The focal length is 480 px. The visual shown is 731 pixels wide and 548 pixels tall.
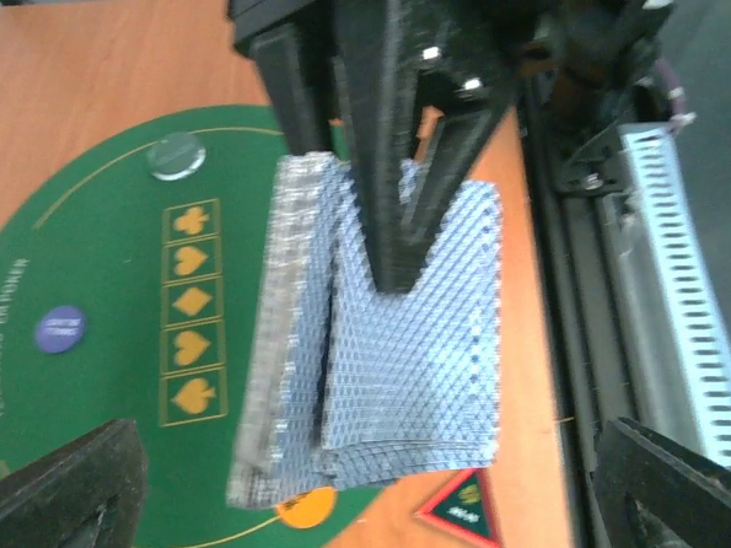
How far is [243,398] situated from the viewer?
41.0 centimetres

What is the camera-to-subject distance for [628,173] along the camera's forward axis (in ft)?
1.541

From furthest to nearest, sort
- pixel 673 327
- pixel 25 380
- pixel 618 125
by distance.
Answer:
1. pixel 618 125
2. pixel 25 380
3. pixel 673 327

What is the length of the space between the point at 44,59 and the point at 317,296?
0.712 meters

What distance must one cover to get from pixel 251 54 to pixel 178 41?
554 millimetres

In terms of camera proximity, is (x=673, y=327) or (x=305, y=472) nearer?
(x=305, y=472)

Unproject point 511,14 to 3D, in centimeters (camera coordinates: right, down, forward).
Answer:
(4.2, -7.5, 13.8)

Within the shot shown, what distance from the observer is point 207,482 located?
38.4 cm

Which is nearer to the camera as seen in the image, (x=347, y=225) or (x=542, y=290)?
(x=347, y=225)

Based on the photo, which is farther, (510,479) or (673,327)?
(673,327)

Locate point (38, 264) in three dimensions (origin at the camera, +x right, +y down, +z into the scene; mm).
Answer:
(-336, -9, 485)

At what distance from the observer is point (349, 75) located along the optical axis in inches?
4.83

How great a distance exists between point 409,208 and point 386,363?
0.047 meters

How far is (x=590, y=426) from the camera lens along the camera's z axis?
0.378 m

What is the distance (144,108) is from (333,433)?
57.1 centimetres

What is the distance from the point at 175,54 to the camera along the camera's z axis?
1.986 ft

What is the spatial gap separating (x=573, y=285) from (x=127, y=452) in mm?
413

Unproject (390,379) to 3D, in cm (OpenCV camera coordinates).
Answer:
(0.7, 3.1, 14.2)

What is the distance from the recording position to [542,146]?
49.3cm

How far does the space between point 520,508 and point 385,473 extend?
10.92 inches

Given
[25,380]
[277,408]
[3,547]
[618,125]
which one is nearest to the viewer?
[3,547]

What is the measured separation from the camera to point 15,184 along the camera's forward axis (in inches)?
21.06

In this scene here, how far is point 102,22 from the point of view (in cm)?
64.5
